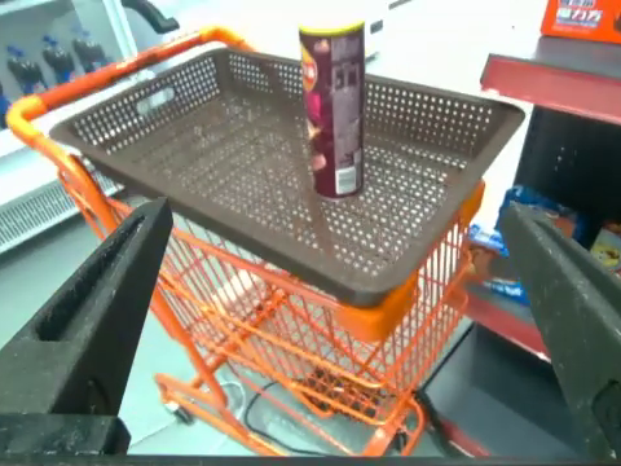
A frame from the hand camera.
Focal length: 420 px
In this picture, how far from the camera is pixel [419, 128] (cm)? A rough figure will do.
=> 59 cm from the camera.
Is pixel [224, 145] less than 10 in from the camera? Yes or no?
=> no
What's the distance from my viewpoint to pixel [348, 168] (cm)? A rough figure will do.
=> The camera is 51 cm from pixel [348, 168].
